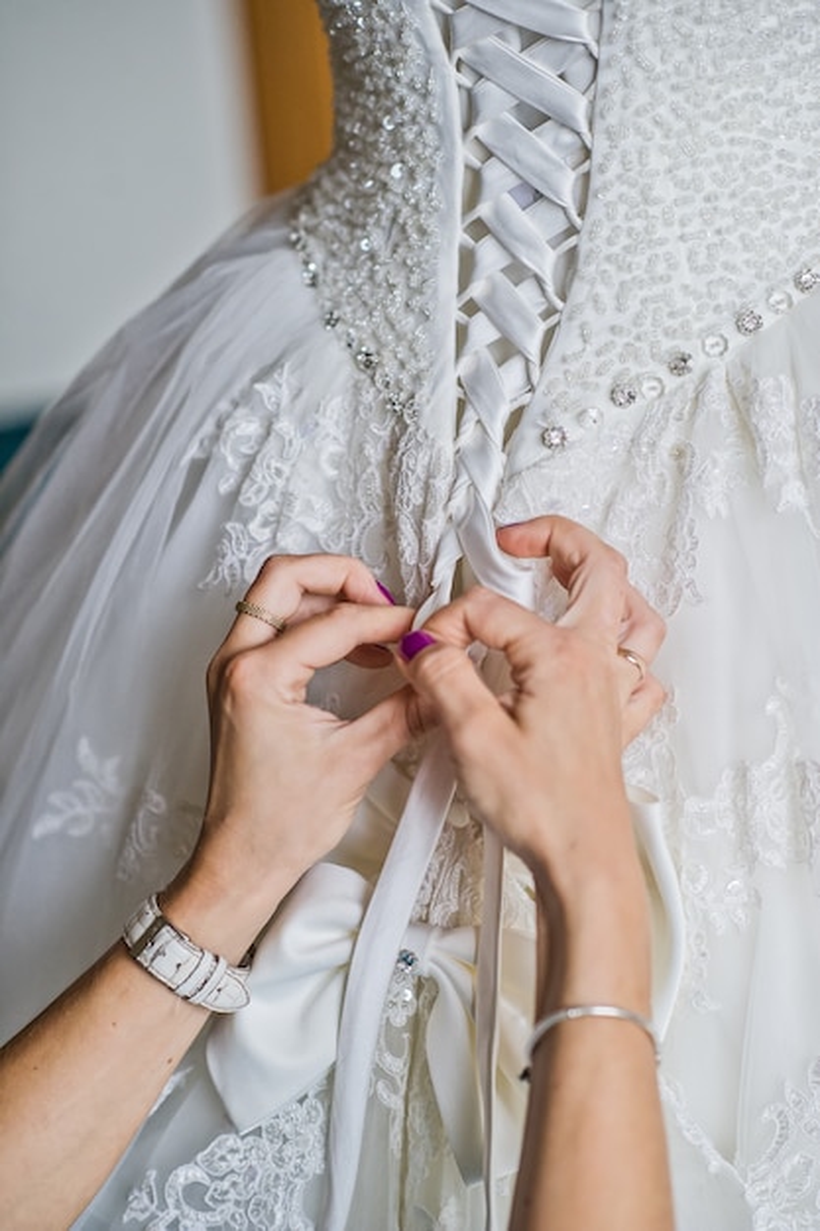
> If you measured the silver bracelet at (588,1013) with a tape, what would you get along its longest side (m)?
0.05m
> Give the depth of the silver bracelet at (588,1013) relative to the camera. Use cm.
81cm
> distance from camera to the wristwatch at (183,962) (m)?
0.93m
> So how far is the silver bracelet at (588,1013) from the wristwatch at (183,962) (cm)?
23cm
